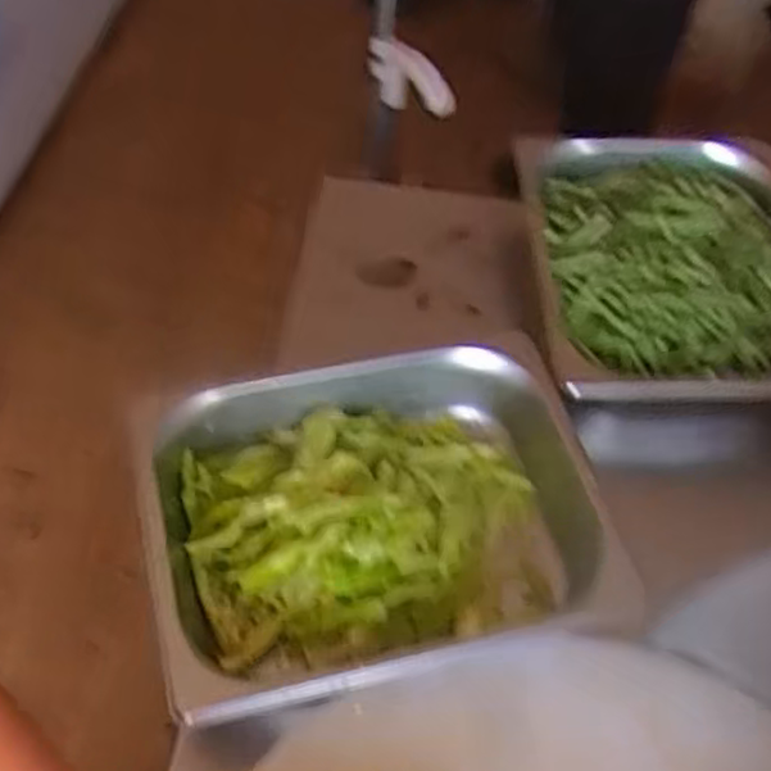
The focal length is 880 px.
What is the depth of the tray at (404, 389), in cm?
65.2
